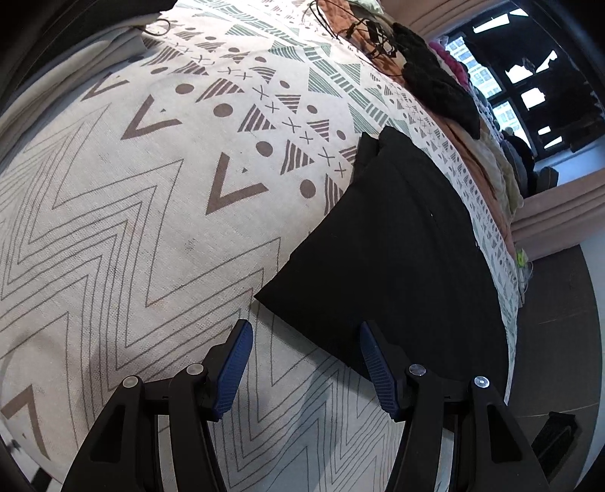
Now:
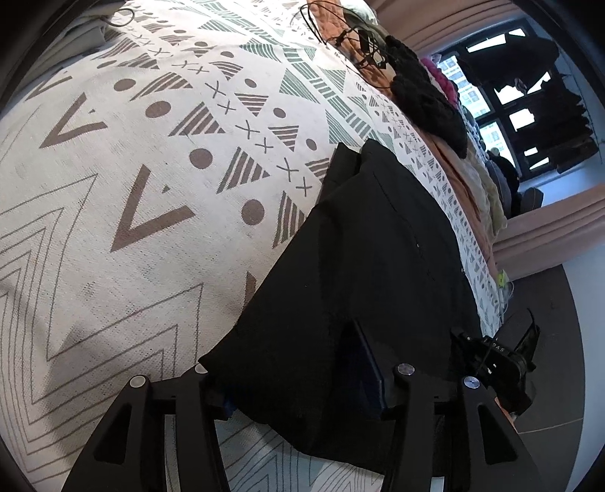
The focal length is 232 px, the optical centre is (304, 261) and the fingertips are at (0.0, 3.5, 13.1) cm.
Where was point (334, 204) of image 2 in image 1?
[366, 183]
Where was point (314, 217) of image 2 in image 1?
[349, 193]
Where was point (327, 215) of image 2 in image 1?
[361, 191]
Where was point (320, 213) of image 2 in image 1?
[354, 190]
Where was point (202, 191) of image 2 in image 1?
[270, 173]
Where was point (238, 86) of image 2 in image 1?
[276, 88]
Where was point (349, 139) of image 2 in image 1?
[370, 128]
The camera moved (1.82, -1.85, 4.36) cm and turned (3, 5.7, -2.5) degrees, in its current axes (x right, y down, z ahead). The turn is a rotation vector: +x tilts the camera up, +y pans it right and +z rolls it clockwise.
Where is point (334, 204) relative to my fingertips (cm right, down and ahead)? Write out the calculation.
In image 1: (366, 183)
Lens distortion: too large to triangulate
Depth ≈ 16.5 cm
Right of the camera = (x - centre x) × depth / focal length = (334 - 304) × 16.5 / 232 = 2.1 cm
Down from the camera = (y - centre y) × depth / focal length = (204 - 261) × 16.5 / 232 = -4.1 cm
Offset = (right, down, depth) - fingertips = (2.1, -4.1, 16.5) - (0.0, 3.5, 13.1) = (2.1, -7.6, 3.4) cm
Is that point where the fingertips would close? no
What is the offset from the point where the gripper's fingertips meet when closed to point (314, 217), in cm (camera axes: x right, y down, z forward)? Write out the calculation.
In image 1: (349, 193)
Lens distortion: too large to triangulate
Depth ≈ 15.7 cm
Right of the camera = (x - centre x) × depth / focal length = (314 - 304) × 15.7 / 232 = 0.7 cm
Down from the camera = (y - centre y) × depth / focal length = (217 - 261) × 15.7 / 232 = -3.0 cm
Offset = (right, down, depth) - fingertips = (0.7, -3.0, 15.7) - (0.0, 3.5, 13.1) = (0.7, -6.5, 2.6) cm
Is that point where the fingertips would close? no
